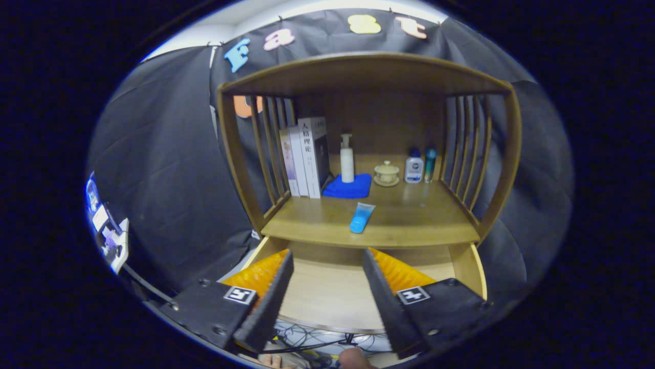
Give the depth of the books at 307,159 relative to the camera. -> 44.8cm
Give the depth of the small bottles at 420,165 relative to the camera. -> 49.3cm
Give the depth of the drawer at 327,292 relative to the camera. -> 30.4cm
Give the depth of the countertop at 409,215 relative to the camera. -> 37.3cm
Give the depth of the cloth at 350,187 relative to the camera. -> 51.9cm
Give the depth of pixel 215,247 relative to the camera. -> 97.0cm
